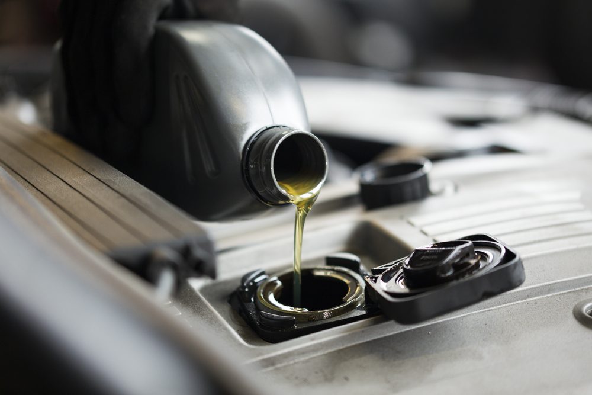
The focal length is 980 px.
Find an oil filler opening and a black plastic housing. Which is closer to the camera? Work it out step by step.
Oil filler opening: at (314, 294), depth ≈ 48.6 cm
Black plastic housing: at (399, 301), depth ≈ 39.8 cm
Depths: 39.8 < 48.6
Answer: black plastic housing
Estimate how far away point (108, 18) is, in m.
0.480
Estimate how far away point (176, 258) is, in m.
0.358
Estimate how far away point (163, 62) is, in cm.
47.5
